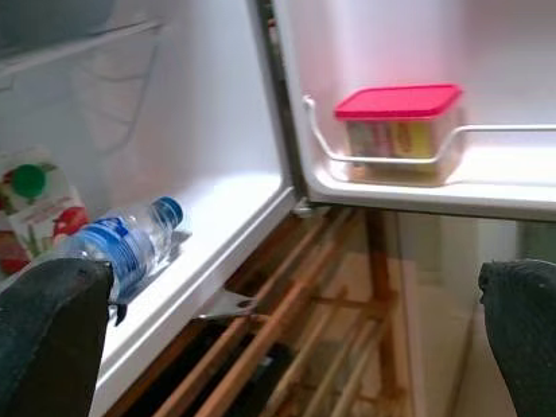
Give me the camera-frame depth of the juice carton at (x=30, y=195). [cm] The range from the camera to the juice carton at (x=30, y=195) is 44.9cm.
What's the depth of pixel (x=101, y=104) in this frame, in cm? The depth of pixel (x=101, y=104) is 55.2cm.
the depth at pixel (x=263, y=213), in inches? The range from the camera to pixel (x=263, y=213) is 19.7in.
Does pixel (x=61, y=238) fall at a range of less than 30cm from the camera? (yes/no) no
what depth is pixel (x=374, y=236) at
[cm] The depth of pixel (x=374, y=236) is 65.6cm.
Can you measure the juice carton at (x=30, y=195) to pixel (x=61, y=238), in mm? distance from the juice carton at (x=30, y=195) to pixel (x=61, y=238) is roughly 44mm
